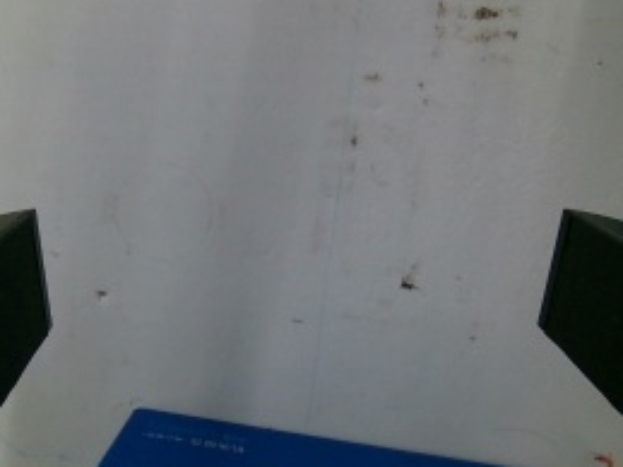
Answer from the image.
Check: the spot at (x=126, y=225) nearer than 0.1 metres to camera?

no

What distance is the spot at (x=304, y=268) from the camera at? Tell me briefly.

That's 0.26 metres.

quick q: the spot at (x=198, y=330) under 0.2 metres from the cam?

no

How far away from the viewer does the spot at (x=381, y=241) sit? Tell me briefly.

It's about 0.27 metres away.

